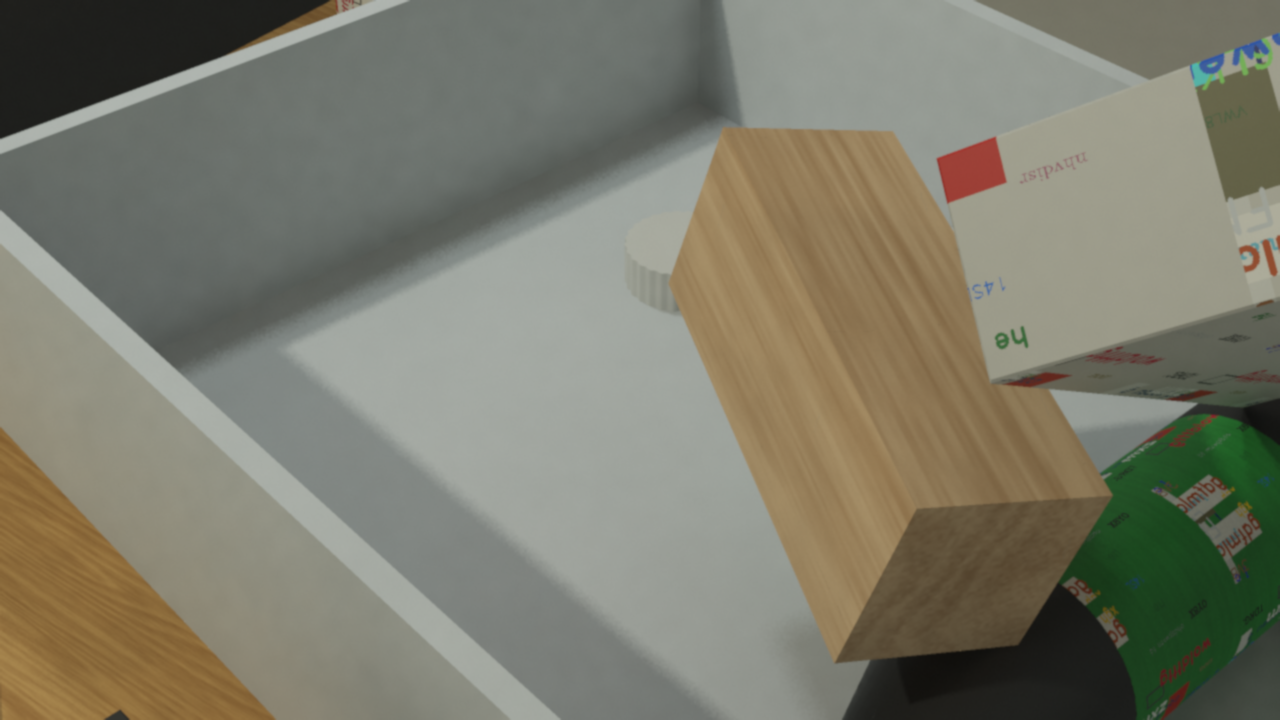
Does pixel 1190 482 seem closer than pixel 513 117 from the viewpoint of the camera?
Yes

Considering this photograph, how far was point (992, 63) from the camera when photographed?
783 mm

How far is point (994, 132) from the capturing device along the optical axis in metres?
0.799

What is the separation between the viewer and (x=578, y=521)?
701 mm

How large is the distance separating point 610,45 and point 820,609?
0.423 metres

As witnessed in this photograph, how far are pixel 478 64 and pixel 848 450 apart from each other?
379 millimetres

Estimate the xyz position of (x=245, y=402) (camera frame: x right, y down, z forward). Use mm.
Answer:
(-164, 18, 757)

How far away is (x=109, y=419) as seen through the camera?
0.630 m

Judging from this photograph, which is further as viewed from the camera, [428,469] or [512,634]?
[428,469]

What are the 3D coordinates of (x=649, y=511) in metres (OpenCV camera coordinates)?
(0.004, 0.059, 0.706)

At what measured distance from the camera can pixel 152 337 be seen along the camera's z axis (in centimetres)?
78.0

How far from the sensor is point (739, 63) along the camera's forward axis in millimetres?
912

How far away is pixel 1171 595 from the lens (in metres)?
0.577

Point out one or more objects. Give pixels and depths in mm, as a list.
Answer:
- block (875, 398): 510 mm

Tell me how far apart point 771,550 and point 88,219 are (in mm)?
301

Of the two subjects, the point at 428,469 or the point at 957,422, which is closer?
the point at 957,422

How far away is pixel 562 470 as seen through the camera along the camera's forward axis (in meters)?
0.724

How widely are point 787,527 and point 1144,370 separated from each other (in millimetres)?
119
